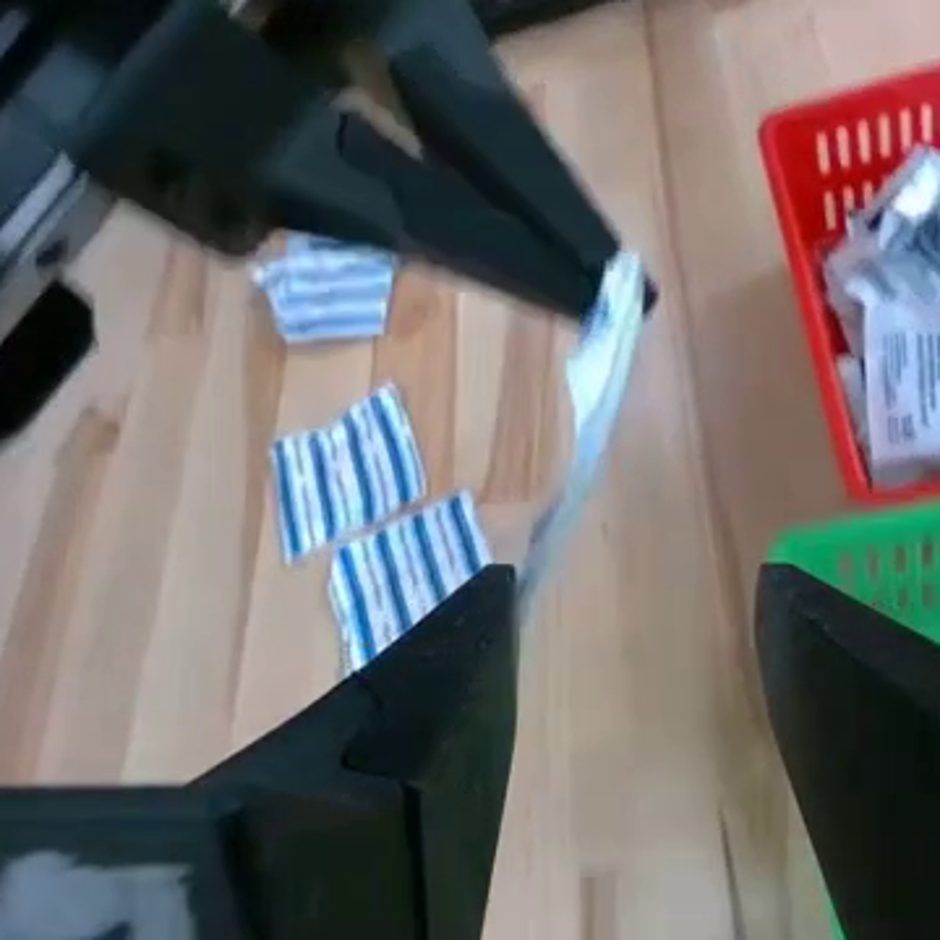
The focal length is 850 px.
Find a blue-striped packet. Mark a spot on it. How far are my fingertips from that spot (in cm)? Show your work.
Where the fingertips would meet: at (658, 609), depth ~ 10.9 cm
Blue-striped packet: at (345, 466), depth ~ 35.1 cm
Forward = object depth - fingertip depth = 35.1 - 10.9 = 24.2 cm
Right of the fingertips ~ -10.5 cm
Down from the fingertips ~ -1.8 cm
Distance = sqrt(forward**2 + right**2 + down**2) = sqrt(24.2**2 + (-10.5)**2 + (-1.8)**2) = 26.4 cm
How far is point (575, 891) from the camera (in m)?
0.249
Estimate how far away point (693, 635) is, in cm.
27.4
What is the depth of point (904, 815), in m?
0.070
